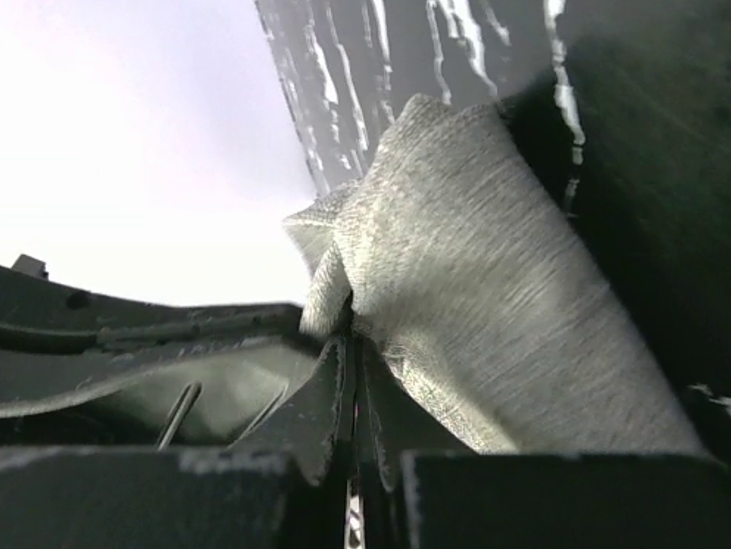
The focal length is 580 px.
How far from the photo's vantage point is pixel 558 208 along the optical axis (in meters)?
0.104

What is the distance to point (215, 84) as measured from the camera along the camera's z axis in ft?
1.880

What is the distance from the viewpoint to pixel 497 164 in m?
0.105

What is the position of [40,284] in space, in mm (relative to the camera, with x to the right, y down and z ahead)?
(-101, 3, 178)

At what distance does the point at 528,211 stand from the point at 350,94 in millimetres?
165

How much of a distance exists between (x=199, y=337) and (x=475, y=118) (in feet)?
0.299

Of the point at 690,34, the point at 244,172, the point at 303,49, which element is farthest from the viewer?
the point at 244,172

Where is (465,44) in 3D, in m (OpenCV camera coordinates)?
(0.020, -0.047, 0.116)

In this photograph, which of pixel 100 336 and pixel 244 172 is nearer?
pixel 100 336

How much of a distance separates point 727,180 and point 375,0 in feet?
0.407

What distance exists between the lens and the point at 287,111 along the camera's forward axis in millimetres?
618

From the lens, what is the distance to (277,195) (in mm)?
704

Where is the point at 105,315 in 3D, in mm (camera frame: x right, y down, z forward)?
(-76, 12, 168)

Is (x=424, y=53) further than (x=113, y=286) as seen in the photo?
No

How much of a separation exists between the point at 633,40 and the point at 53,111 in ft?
1.942

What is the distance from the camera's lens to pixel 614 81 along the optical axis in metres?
0.076

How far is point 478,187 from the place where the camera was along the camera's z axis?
0.346ft

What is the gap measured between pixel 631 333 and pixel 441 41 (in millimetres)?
75

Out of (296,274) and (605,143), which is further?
(296,274)

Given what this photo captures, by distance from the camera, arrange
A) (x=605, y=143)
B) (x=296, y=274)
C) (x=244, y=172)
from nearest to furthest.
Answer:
(x=605, y=143), (x=244, y=172), (x=296, y=274)

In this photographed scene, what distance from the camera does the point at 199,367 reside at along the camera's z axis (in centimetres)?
14.6

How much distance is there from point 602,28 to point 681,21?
0.047ft

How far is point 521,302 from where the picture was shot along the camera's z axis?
0.103 meters
